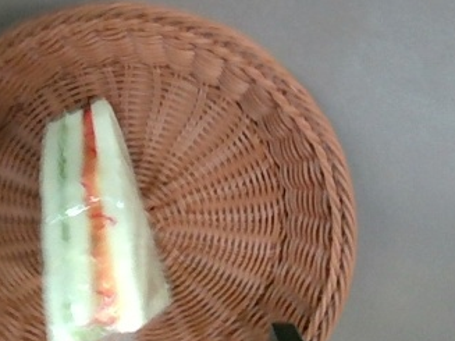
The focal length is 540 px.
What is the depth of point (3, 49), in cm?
32.1
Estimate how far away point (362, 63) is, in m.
0.374
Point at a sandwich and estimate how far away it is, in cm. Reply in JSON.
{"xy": [95, 237], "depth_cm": 29.7}
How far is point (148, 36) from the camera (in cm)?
32.9
